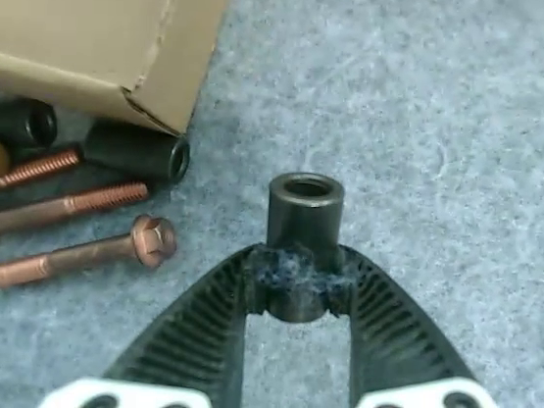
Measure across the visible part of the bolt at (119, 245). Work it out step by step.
Actual size ~ 5.9 cm
Opposite edges: (21, 258), (175, 238)
Size in the image = sqrt((175 - 21)**2 + (258 - 238)**2) = 155 px
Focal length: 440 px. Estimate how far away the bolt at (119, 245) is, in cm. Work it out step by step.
Depth = focal length * actual size / size in the image = 440 * 5.9 / 155 = 16.7 cm
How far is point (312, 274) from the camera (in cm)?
10.7
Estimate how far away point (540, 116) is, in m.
0.176
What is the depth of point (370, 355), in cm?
8.7
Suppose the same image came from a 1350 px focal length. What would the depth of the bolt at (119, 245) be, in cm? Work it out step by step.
Depth = focal length * actual size / size in the image = 1350 * 5.9 / 155 = 51.4 cm
